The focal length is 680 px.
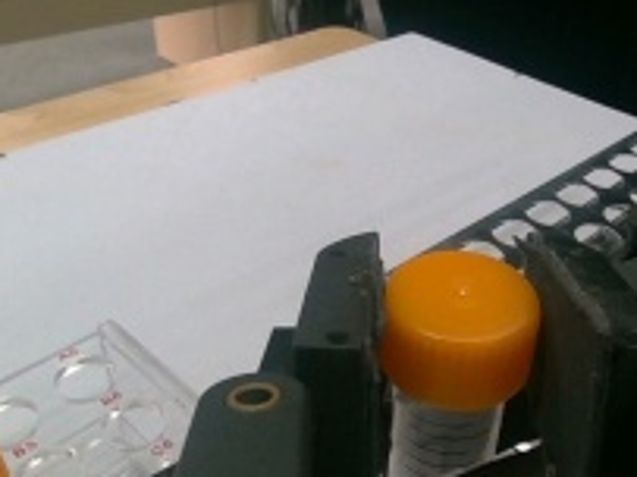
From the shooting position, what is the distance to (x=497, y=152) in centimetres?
47.4

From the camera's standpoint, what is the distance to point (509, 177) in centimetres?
44.6

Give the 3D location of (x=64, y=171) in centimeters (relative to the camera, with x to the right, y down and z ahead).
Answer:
(-15.4, -4.0, 43.3)

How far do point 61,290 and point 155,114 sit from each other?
0.197 metres

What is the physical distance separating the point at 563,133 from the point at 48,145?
0.360 m

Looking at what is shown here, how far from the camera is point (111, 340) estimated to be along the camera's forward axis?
0.212 meters

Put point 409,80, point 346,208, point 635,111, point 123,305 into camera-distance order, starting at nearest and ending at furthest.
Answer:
point 123,305 → point 346,208 → point 409,80 → point 635,111

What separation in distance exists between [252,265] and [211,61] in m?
0.333

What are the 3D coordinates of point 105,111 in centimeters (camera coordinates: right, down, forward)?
(-16.2, -9.6, 54.3)

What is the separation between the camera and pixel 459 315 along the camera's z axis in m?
0.085

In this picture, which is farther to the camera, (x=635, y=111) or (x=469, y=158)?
(x=635, y=111)

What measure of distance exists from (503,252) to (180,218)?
20.7 cm

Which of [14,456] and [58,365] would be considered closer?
[14,456]

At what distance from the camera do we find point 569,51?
121.3cm

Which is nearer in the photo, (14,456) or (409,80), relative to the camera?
(14,456)

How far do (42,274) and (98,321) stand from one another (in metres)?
0.049

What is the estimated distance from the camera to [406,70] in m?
0.590

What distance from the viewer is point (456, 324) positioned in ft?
0.277

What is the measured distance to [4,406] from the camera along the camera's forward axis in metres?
0.191

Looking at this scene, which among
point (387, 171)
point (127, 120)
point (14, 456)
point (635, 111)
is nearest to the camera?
point (14, 456)

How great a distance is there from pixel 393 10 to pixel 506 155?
1196mm

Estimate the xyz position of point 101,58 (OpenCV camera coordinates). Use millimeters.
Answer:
(-708, -593, 2358)

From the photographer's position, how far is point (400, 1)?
1.549 m
